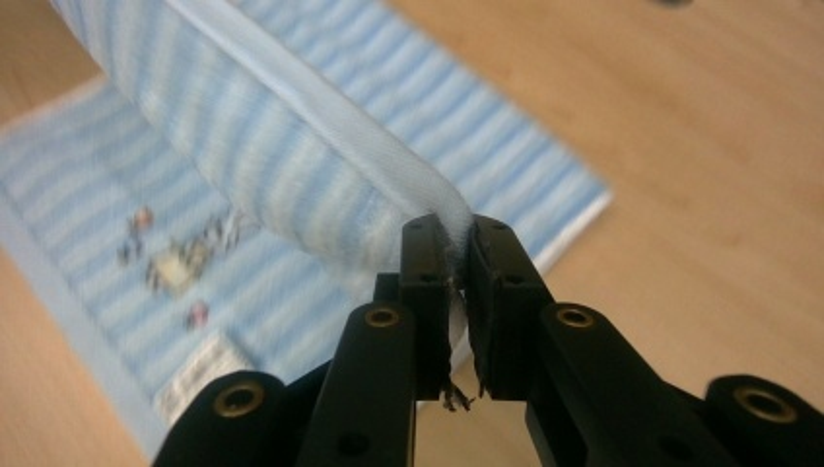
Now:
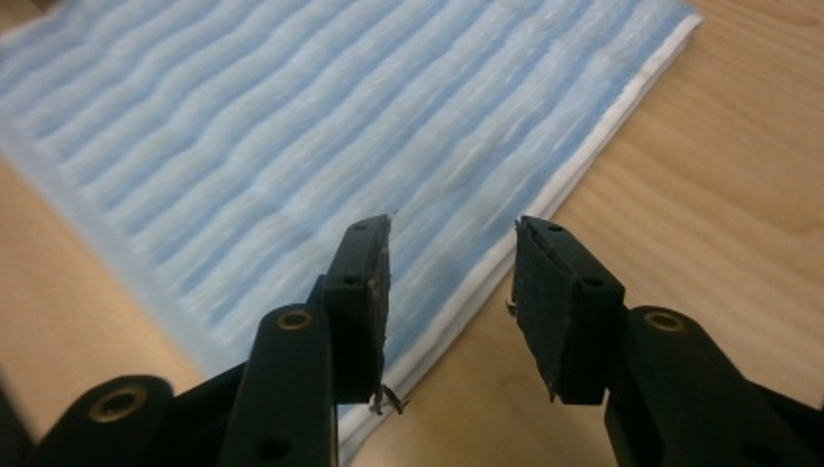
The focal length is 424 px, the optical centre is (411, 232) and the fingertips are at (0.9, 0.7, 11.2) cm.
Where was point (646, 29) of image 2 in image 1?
[565, 202]
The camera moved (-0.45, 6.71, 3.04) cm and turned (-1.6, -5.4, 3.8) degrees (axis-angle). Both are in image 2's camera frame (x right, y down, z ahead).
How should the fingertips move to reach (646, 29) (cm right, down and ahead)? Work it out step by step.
Same point in image 1: (565, 202)
Lens distortion: small
With the camera's turn undone = (565, 202) rotated by (1.6, 5.4, -3.8) degrees = (610, 177)
Disparity in y = 177 - 29 = 148 px
Pixels from centre = 177 - 232 = -55 px
Depth = (focal length × move down - pixels from centre × move ahead) / disparity = (424 × 6.71 - (-55) × 3.04) / 148 = (2845.04 - (-167.2)) / 148 = 3012.24 / 148 = 20.4 cm
Right of the camera ≈ 11.4 cm
Down from the camera ≈ -9.9 cm
From the fingertips = (right, down, depth) - fingertips = (11.4, -9.9, 20.4) - (0.9, 0.7, 11.2) = (10.5, -10.6, 9.2) cm
Would the fingertips close on that exact spot? no
